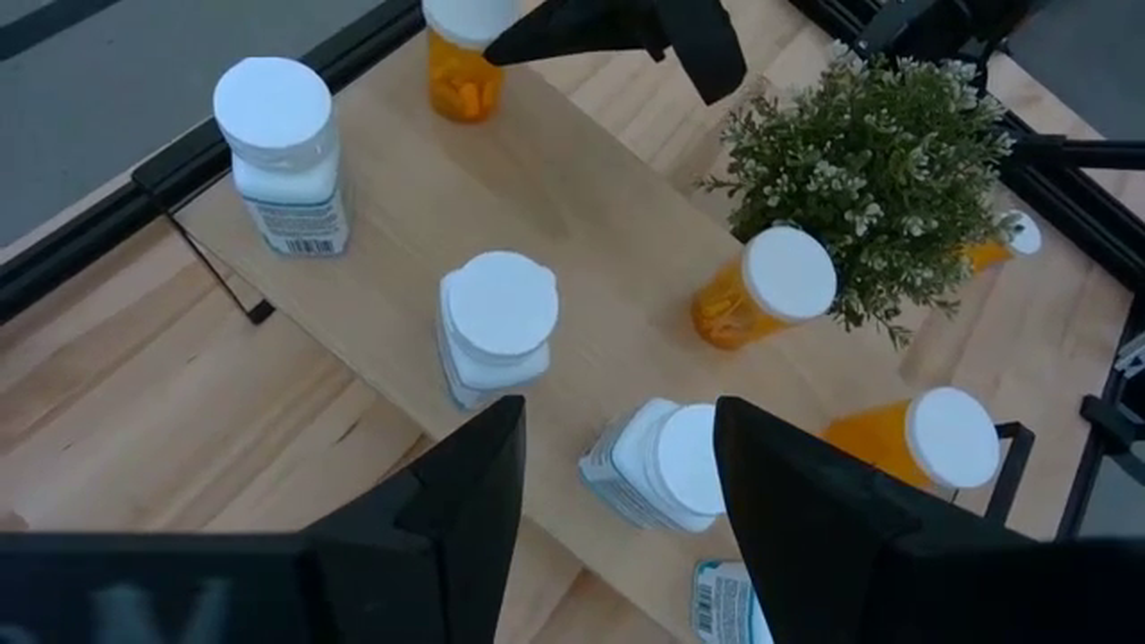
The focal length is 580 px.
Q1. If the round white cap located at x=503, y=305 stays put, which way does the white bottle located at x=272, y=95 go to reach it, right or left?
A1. right

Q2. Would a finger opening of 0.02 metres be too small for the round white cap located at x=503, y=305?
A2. yes

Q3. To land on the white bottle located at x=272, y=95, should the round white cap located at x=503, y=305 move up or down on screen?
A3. up

